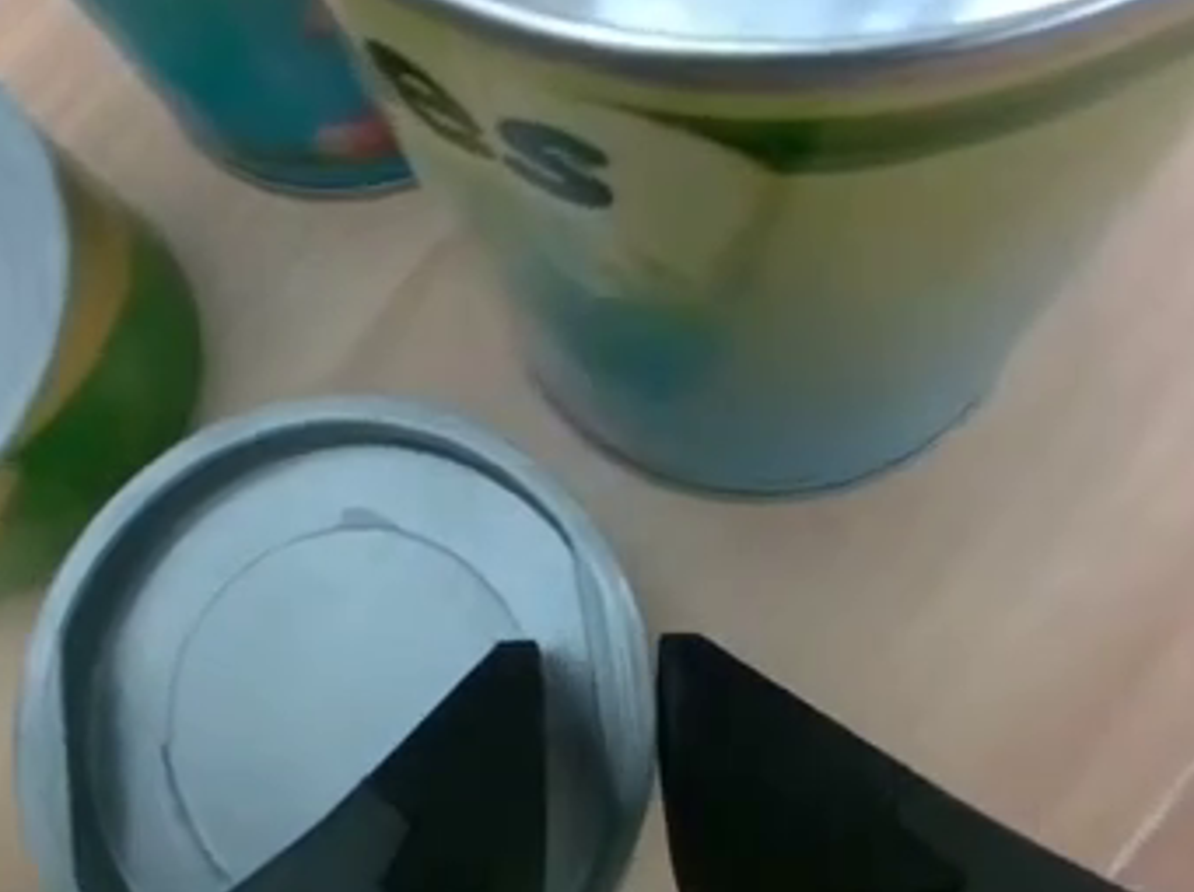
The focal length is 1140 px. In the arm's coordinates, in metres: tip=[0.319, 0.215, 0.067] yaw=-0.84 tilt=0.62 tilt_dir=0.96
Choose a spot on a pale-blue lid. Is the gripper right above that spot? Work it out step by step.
Pale-blue lid: pixel (334, 690)
Going straight down, the gripper lands at: (595, 687)
Gap right in the image ≈ -0.026 m
Gap up in the image ≈ 0.001 m
Image right, in the arm's axes = (cos(yaw), sin(yaw)) = (cos(-0.84), sin(-0.84)) = (0.667, -0.745)
Image up, in the arm's axes = (-sin(yaw), cos(yaw)) = (0.745, 0.667)
Move = gap right * image right + gap up * image up = -0.026 * (0.667, -0.745) + 0.001 * (0.745, 0.667) = (-0.017, 0.020) m
Goal = tip + move = (0.319, 0.215) + (-0.017, 0.020) = (0.302, 0.235) m
Length of the move = sqrt((-0.017)^2 + 0.020^2) = 0.026 m
Lined up (within 0.02 m)? 0.026 >= 0.02, so no
